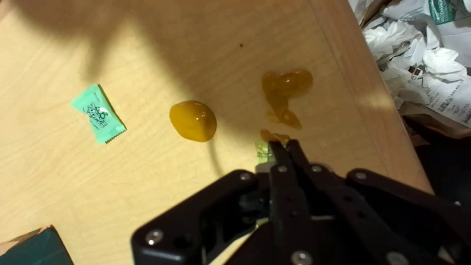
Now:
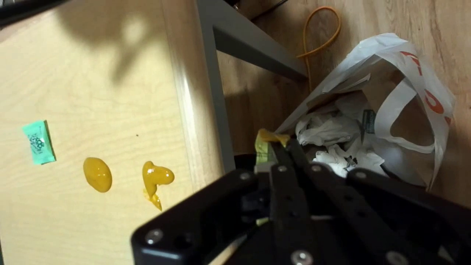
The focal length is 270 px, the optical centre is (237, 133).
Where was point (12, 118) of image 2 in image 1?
[50, 103]
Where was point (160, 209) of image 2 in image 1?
[300, 127]
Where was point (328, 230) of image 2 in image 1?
on the gripper
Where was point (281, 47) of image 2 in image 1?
out of view
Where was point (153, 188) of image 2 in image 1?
[285, 103]
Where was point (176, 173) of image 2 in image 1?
[314, 71]
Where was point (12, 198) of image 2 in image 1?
[76, 201]
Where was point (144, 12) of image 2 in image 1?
out of view
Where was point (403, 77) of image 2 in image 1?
out of view
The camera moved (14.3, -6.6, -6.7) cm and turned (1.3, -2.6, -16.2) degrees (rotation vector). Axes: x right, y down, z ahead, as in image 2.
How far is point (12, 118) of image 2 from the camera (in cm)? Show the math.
In image 1: (50, 103)
Lens distortion: small
With the camera's turn undone = (50, 103) rotated by (-1.3, 2.6, 16.2) degrees = (82, 62)
Shift in x = 82 - 12 = 70 px
Pixels from centre = 82 - 237 = -155 px
Depth = (focal length * move right - pixels from centre * move ahead) / shift = (270 * 14.3 - (-155) * (-6.7)) / 70 = (3861 - 1038.5) / 70 = 2822.5 / 70 = 40.3 cm
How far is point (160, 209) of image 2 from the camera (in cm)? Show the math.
In image 1: (300, 127)
Lens distortion: small
With the camera's turn undone = (300, 127) rotated by (-1.3, 2.6, 16.2) degrees = (311, 153)
Shift in x = 311 - 160 = 151 px
Pixels from centre = 311 - 237 = 74 px
Depth = (focal length * move right - pixels from centre * move ahead) / shift = (270 * 14.3 - 74 * (-6.7)) / 151 = (3861 - (-495.8)) / 151 = 4356.8 / 151 = 28.9 cm
